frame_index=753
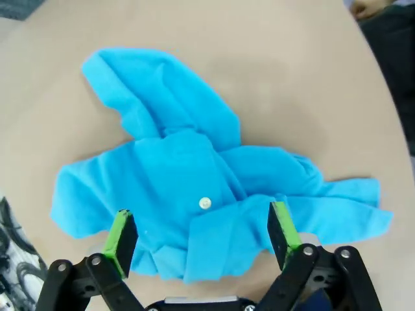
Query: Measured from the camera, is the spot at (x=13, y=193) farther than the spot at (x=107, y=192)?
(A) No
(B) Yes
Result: B
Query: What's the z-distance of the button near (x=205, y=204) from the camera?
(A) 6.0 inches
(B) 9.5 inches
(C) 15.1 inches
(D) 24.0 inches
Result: B
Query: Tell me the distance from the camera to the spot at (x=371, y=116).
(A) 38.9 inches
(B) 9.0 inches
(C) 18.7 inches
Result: B
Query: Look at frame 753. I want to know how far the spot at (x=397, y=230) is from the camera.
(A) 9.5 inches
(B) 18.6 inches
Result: A
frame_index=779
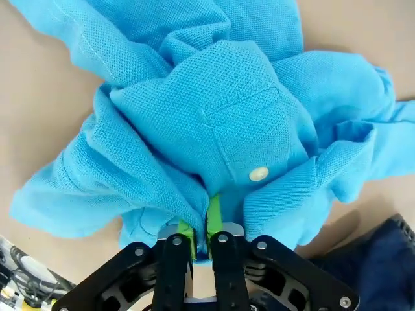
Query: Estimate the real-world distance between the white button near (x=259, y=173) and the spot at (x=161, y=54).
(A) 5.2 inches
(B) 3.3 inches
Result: B
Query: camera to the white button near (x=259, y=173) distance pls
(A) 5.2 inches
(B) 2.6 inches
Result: A
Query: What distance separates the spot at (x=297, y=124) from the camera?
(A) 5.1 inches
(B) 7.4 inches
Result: A
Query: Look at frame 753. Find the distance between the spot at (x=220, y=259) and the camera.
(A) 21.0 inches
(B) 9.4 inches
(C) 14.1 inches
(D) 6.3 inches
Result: B
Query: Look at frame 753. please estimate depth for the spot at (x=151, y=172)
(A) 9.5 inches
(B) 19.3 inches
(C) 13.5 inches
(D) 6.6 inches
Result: A
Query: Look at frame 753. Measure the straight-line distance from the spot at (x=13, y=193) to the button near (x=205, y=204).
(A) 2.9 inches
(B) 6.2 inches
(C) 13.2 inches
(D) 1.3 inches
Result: C
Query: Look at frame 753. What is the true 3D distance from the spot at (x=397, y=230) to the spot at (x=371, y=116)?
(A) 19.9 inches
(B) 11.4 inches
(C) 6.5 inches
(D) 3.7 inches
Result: C
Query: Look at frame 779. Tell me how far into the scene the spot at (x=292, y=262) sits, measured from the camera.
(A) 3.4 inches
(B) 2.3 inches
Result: A
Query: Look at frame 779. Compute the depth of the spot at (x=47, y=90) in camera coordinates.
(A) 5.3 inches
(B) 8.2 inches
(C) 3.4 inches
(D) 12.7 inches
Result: A
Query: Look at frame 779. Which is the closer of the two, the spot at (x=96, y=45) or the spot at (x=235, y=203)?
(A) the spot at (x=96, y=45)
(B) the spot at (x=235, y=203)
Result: A
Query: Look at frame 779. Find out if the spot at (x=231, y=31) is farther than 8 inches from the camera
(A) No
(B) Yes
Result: A
